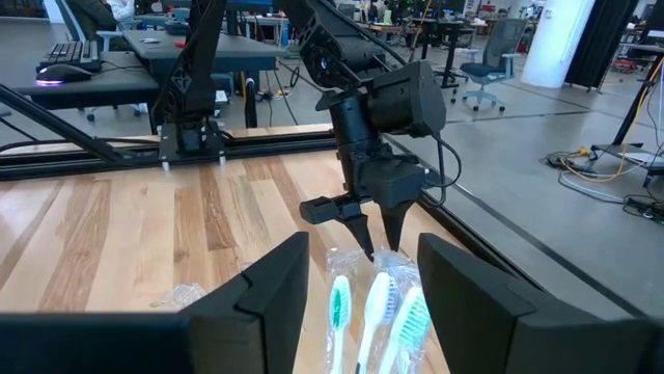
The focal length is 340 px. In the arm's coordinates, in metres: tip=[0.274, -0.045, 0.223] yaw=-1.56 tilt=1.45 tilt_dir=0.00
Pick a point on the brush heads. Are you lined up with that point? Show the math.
Brush heads: pixel (375, 305)
Where the gripper would land, going straight down: below the image
Offset right in the image ≈ 0.021 m
Offset up in the image ≈ 0.057 m
Image right, in the arm's axes = (cos(yaw), sin(yaw)) = (cos(-1.56), sin(-1.56)) = (0.011, -1.000)
Image up, in the arm's axes = (-sin(yaw), cos(yaw)) = (1.000, 0.011)
Move = offset right × image right + offset up × image up = 0.021 × (0.011, -1.000) + 0.057 × (1.000, 0.011) = (0.057, -0.020) m
Target = tip + move = (0.274, -0.045) + (0.057, -0.020) = (0.331, -0.065) m
Length of the move = √(0.057² + (-0.020)²) = 0.060 m
Lined up (within 0.02 m)? 0.060 ≥ 0.02, so no
